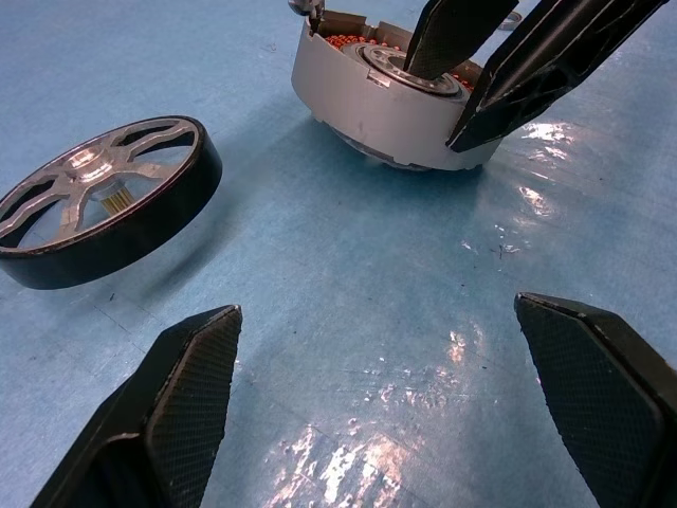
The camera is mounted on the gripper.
[INFO] the surface at (540, 53) → the surface at (413, 387) length: 3.9 in.
[INFO] the surface at (38, 468) → the surface at (165, 478) length: 3.0 in.
[INFO] the surface at (116, 142) → the surface at (487, 453) length: 6.7 in.
[INFO] farthest of the surface at (116, 142) and the surface at (165, 478): The surface at (116, 142).
[INFO] the surface at (38, 468) distance to camera: 4.4 in.
[INFO] depth reading for the surface at (37, 238): 6.2 in.
[INFO] estimated depth of the surface at (487, 453): 4.6 in.
